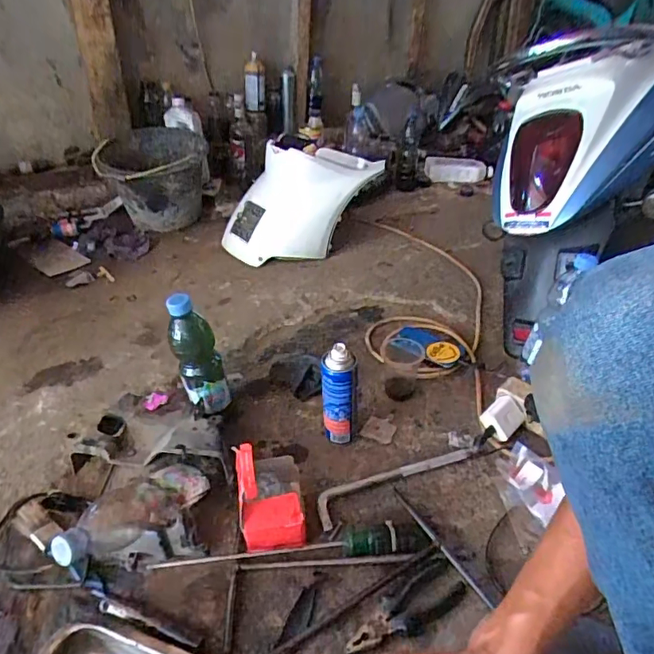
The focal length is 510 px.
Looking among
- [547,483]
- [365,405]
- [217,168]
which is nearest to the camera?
[547,483]

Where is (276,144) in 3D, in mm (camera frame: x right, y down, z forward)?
(-119, -430, 1197)

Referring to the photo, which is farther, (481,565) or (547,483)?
(547,483)

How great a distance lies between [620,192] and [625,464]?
0.750m

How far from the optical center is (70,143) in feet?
4.776

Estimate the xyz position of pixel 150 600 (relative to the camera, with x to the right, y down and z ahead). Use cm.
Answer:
(-21.5, 33.3, 62.0)

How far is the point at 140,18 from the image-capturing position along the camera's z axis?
139.8 cm

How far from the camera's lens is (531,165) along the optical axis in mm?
922

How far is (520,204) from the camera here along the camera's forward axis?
37.38 inches

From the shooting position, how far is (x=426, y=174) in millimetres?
1652

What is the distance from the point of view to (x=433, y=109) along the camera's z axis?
68.77 inches

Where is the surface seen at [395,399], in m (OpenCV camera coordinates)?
(0.116, 0.125, 0.869)

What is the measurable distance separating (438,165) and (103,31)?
103.8 centimetres

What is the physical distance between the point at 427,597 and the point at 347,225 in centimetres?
93.7

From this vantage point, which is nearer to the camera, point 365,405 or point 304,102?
point 365,405

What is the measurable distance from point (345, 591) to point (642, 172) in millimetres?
797

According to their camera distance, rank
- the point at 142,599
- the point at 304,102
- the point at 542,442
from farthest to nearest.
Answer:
1. the point at 304,102
2. the point at 542,442
3. the point at 142,599

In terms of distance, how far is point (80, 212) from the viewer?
4.728 feet

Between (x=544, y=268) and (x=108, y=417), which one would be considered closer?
(x=108, y=417)

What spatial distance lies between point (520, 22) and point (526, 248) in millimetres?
1641

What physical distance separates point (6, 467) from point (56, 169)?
989 mm

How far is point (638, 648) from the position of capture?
1.178 ft

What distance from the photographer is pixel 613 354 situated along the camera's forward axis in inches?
9.10
